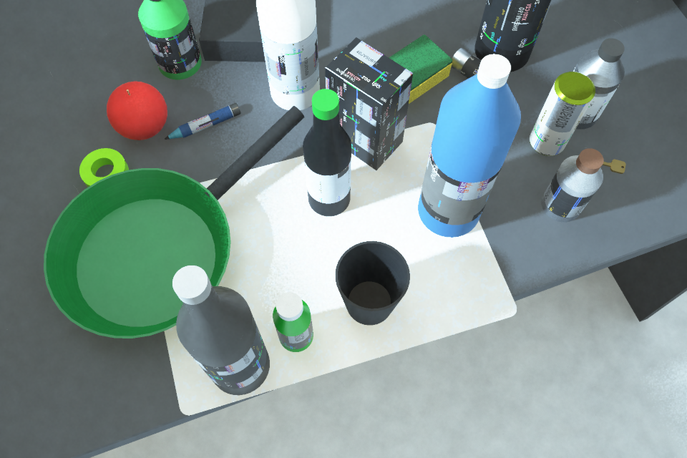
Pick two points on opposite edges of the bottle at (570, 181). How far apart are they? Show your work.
Actual size ~ 5.5 cm
Edges: (557, 172), (592, 197)
Size in the image = sqrt((592 - 557)**2 + (197 - 172)**2) = 43 px
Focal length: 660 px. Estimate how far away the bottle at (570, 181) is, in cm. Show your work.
Depth = focal length * actual size / size in the image = 660 * 5.5 / 43 = 84.4 cm
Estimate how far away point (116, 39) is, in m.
1.06
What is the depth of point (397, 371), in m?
1.46
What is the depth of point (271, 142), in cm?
90.4
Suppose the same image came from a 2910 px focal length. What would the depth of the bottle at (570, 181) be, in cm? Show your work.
Depth = focal length * actual size / size in the image = 2910 * 5.5 / 43 = 372.2 cm
